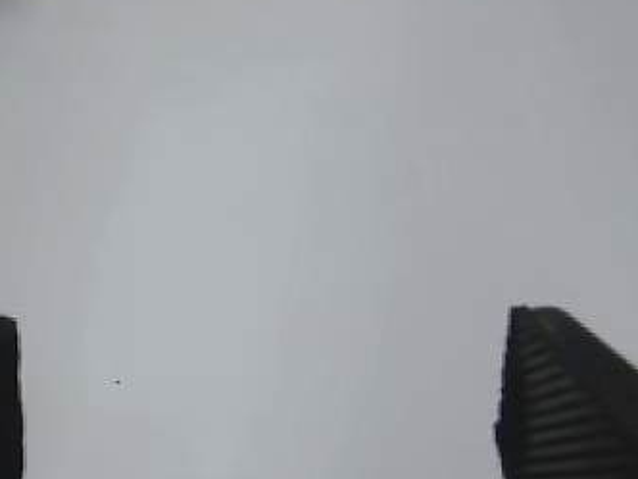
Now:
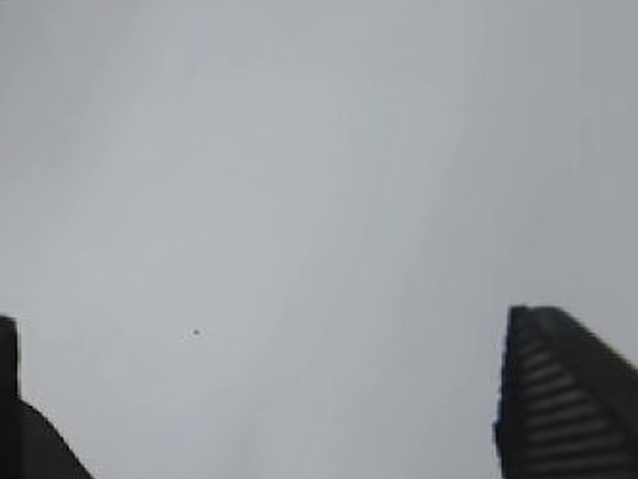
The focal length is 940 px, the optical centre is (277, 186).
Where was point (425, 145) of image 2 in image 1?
[322, 186]
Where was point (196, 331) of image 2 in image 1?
[121, 381]
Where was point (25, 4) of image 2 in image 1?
out of view
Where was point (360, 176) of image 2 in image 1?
[265, 219]
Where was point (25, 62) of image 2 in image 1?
out of view
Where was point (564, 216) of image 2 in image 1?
[461, 231]
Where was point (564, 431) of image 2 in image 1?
on the gripper
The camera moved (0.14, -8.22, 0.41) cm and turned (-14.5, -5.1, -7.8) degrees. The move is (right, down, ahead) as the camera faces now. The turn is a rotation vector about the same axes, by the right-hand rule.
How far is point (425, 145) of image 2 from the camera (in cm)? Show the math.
In image 1: (322, 186)
Lens distortion: small
Without the rotation = (322, 186) rotated by (14.5, 5.1, 7.8) degrees = (426, -45)
Parallax in y = -45 - 145 = -190 px
Pixels from centre = -45 - 186 = -231 px
Depth = (focal length · move down - pixels from centre · move ahead) / parallax = (940 · (-8.22) - (-231) · 0.41) / (-190) = (-7726.8 - (-94.71)) / (-190) = -7632.09 / (-190) = 40.2 cm
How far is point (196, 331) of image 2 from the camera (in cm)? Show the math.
In image 1: (121, 381)
Lens distortion: small
Without the rotation = (121, 381) rotated by (14.5, 5.1, 7.8) degrees = (200, 123)
Parallax in y = 123 - 331 = -208 px
Pixels from centre = 123 - 186 = -63 px
Depth = (focal length · move down - pixels from centre · move ahead) / parallax = (940 · (-8.22) - (-63) · 0.41) / (-208) = (-7726.8 - (-25.83)) / (-208) = -7700.97 / (-208) = 37.0 cm
